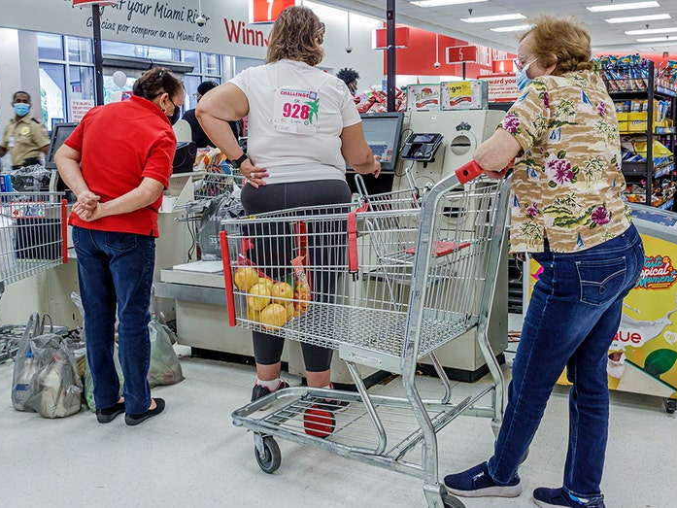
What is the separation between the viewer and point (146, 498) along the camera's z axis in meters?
2.57

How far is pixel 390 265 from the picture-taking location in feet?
7.56

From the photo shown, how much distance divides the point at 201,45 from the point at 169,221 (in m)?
9.16

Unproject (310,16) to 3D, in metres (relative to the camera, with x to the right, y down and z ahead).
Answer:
(-0.10, -0.88, 2.76)

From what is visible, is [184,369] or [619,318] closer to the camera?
[619,318]

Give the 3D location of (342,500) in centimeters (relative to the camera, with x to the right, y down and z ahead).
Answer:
(1, 84, 252)

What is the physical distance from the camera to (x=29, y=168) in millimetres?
4931

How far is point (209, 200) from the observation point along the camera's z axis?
3968mm

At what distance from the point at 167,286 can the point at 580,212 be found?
2648mm

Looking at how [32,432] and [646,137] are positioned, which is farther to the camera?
[646,137]

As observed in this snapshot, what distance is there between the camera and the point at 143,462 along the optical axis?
9.42 ft

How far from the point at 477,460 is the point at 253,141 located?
1.47 m

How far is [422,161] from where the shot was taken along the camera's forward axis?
3754 mm

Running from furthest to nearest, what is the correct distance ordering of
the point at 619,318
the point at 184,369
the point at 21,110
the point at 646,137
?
the point at 21,110
the point at 646,137
the point at 184,369
the point at 619,318

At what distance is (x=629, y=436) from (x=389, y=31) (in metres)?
2.55

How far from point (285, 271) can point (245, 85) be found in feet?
2.33

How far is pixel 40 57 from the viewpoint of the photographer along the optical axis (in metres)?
11.7

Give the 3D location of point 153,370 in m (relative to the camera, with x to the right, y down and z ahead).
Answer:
(-0.92, 0.58, 3.73)

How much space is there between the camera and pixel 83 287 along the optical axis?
3.23 m

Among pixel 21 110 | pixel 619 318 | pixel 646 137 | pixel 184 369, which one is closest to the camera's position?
pixel 619 318

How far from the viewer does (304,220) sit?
246 centimetres

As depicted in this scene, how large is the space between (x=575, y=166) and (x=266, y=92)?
120cm
